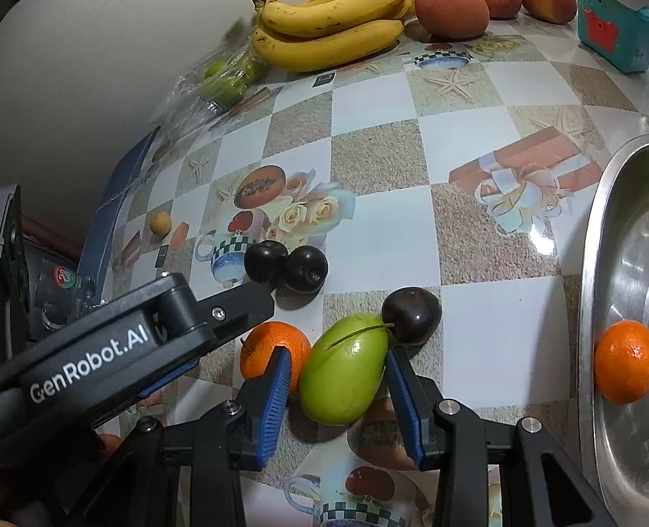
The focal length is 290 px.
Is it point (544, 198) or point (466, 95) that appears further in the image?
point (466, 95)

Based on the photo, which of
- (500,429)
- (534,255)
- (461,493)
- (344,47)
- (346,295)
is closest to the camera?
(461,493)

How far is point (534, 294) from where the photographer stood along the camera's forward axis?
0.111 m

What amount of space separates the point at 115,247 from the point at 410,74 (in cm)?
44.6

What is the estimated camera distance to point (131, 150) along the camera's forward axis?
52.7cm

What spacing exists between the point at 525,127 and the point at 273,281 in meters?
0.196

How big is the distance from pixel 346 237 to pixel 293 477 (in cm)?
15.0

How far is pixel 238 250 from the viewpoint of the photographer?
21.1 centimetres

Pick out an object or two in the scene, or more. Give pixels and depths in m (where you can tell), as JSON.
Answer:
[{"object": "orange", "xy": [626, 360]}, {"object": "steel plate", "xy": [638, 426]}, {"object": "dark plum", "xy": [411, 314], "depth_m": 0.119}, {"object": "green mango", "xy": [344, 371], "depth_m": 0.111}]

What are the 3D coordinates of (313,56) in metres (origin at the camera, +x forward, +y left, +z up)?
(0.234, 0.013, 0.212)

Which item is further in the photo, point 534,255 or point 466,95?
point 466,95

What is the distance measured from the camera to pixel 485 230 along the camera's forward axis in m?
0.133

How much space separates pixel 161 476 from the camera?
0.046m

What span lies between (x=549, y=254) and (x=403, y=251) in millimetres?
82

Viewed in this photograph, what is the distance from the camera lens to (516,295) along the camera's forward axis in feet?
0.380

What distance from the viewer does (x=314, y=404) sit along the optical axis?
0.111 metres

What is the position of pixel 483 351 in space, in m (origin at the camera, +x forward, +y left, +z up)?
(0.115, -0.076, -0.041)

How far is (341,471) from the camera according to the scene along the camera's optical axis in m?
0.123
